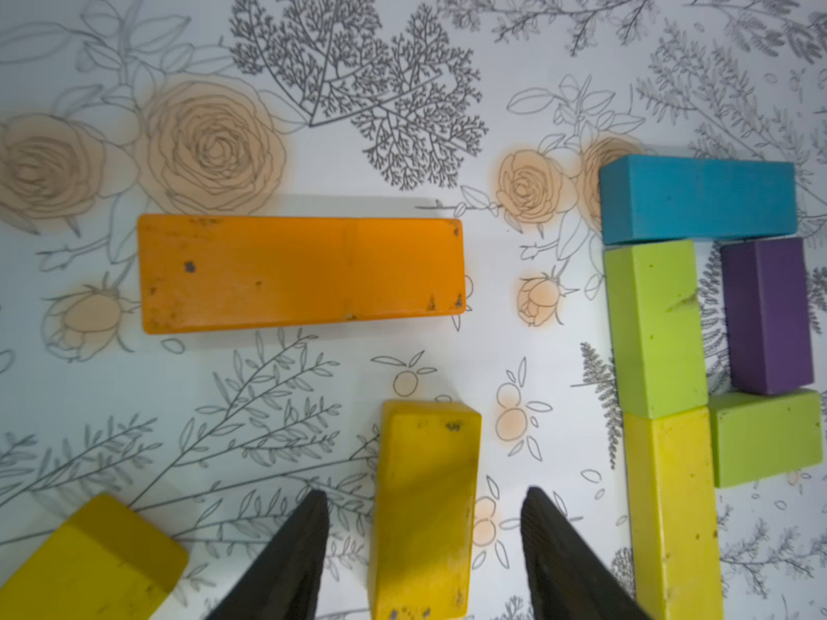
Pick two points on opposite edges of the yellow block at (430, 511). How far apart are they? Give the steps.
Actual span ≈ 3.2 cm
Edge pixels: (373, 508), (474, 515)
Apparent span = √((474 - 373)² + (515 - 508)²) = 101 px
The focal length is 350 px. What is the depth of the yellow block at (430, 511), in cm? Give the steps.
Depth = focal length · actual span / apparent span = 350 · 3.2 / 101 = 11.1 cm
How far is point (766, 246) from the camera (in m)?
0.144
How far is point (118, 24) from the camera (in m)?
0.097
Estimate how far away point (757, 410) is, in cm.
14.2
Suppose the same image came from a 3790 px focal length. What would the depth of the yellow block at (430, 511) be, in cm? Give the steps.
Depth = focal length · actual span / apparent span = 3790 · 3.2 / 101 = 120.1 cm
